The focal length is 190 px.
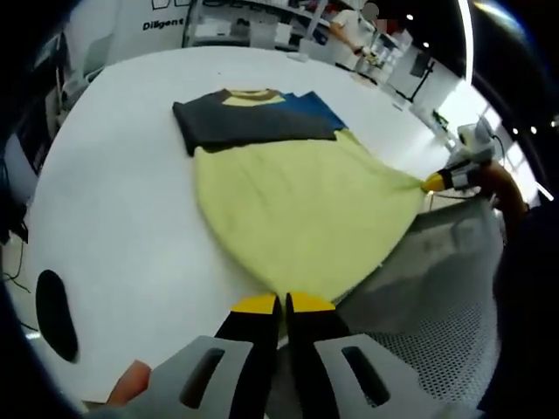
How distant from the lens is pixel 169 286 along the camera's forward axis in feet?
0.445

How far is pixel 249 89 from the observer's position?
0.383m

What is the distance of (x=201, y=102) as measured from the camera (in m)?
0.290

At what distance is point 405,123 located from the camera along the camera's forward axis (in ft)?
2.612

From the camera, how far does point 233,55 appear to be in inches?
23.06

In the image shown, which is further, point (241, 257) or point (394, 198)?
point (394, 198)

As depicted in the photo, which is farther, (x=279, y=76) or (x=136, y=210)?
(x=279, y=76)

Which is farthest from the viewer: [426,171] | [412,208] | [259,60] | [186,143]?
[259,60]

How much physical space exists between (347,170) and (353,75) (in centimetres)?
132.2

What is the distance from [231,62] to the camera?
506 mm

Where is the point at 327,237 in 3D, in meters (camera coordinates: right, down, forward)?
(0.050, 0.033, 0.208)

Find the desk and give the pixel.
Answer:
[113, 201]

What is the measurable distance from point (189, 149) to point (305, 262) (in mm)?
203

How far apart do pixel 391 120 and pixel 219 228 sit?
0.860m

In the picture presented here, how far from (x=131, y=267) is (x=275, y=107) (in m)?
0.371

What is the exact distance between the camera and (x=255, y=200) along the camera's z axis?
8.41 inches

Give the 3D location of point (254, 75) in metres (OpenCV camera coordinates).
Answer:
(-0.088, -0.410, 0.459)

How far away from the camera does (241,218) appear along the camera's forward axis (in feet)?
0.640
